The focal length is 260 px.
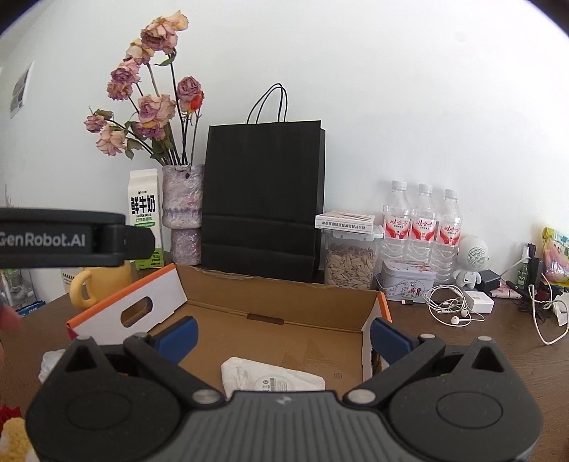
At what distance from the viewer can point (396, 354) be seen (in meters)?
0.10

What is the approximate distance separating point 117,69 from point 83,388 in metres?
0.58

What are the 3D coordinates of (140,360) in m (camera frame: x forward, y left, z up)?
(0.068, 0.044, -0.032)

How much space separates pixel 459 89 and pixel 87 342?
0.74 metres

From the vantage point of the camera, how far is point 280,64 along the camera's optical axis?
0.52m

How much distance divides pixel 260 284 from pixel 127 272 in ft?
0.81

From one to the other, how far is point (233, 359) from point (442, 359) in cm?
25.4

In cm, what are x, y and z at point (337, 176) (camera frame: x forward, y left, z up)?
(57.0, -11.9, 18.1)

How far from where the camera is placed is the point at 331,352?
32.5 cm

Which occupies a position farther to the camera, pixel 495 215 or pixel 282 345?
pixel 495 215

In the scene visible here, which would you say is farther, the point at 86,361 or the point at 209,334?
the point at 209,334

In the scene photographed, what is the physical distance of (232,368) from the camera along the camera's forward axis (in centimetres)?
27.0

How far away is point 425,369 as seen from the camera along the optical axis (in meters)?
0.07

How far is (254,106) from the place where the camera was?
557 millimetres

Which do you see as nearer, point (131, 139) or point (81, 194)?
point (131, 139)

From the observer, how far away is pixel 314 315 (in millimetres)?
376

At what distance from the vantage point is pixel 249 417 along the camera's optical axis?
0.05 meters
